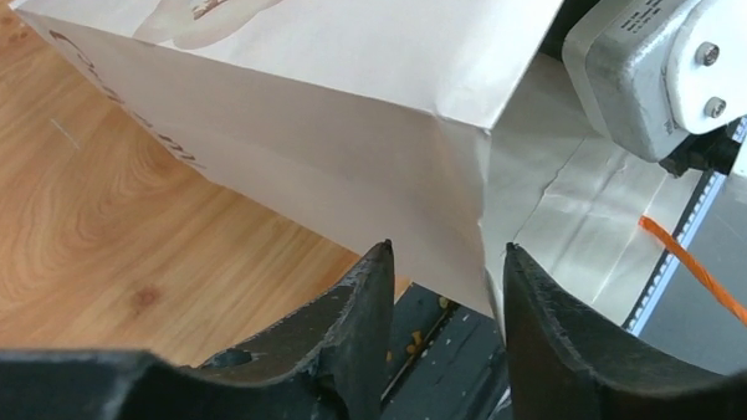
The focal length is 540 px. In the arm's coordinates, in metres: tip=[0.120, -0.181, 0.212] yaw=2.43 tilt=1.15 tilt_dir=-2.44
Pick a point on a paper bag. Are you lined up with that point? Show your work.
Paper bag: pixel (306, 24)
Where the gripper would land if it went straight down: (342, 289)
Error right in the image ≈ -0.044 m
Error up in the image ≈ 0.054 m
Image right, in the arm's axes = (cos(yaw), sin(yaw)) = (cos(2.43), sin(2.43)) = (-0.757, 0.653)
Image up, in the arm's axes = (-sin(yaw), cos(yaw)) = (-0.653, -0.757)
Move = error right · image right + error up · image up = -0.044 · (-0.757, 0.653) + 0.054 · (-0.653, -0.757) = (-0.002, -0.070) m
Target = tip + move = (0.120, -0.181) + (-0.002, -0.070) = (0.118, -0.251) m
Distance to move = √((-0.002)² + (-0.070)²) = 0.070 m
Lined up (within 0.02 m)? 0.070 ≥ 0.02, so no
